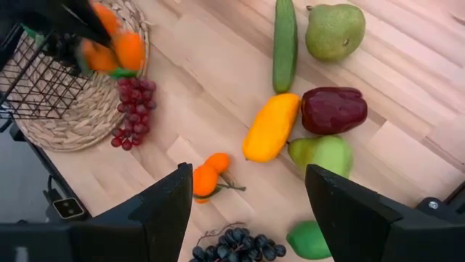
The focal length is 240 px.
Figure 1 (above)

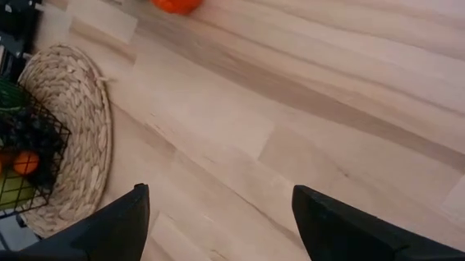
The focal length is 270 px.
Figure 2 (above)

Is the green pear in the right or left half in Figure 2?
left
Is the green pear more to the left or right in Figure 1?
right
